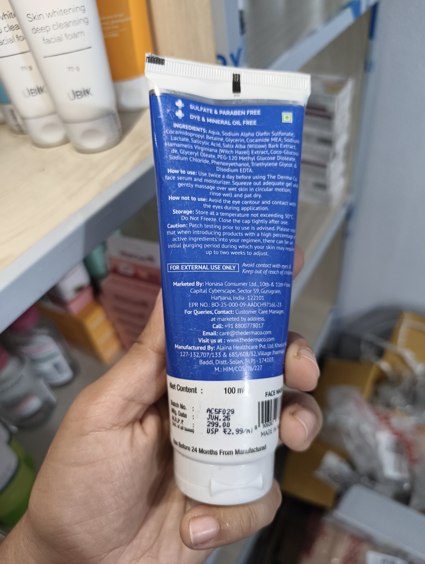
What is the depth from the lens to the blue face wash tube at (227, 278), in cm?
14.8
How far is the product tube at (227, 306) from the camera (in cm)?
14.8
